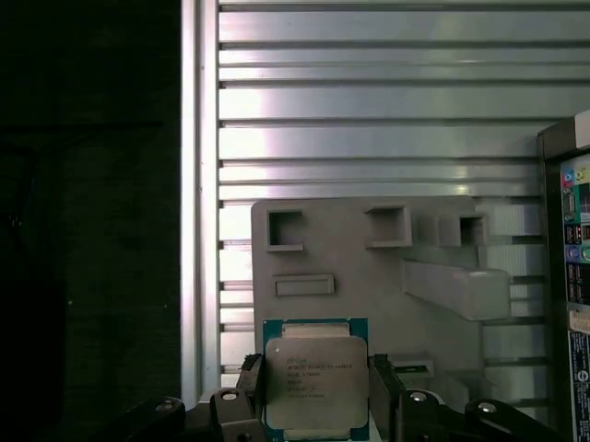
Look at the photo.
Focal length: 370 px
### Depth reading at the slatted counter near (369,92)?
36.4 cm

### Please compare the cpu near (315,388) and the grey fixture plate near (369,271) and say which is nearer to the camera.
the cpu

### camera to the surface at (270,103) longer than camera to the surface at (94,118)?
no

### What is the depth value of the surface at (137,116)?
120.2 cm

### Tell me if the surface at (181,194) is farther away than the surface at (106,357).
no

